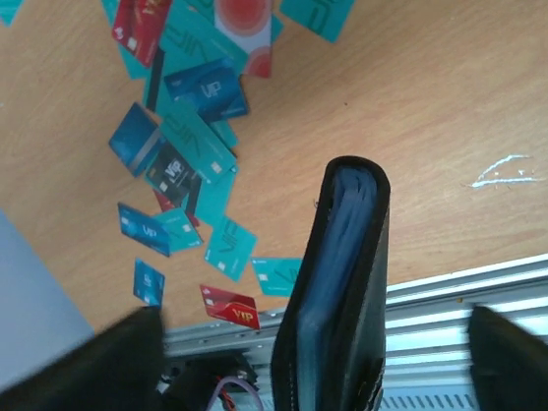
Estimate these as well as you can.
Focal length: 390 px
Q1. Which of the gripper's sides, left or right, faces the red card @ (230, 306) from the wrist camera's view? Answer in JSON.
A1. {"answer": "left"}

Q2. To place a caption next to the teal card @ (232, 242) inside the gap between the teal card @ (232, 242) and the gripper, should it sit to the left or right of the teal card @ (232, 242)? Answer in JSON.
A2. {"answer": "right"}

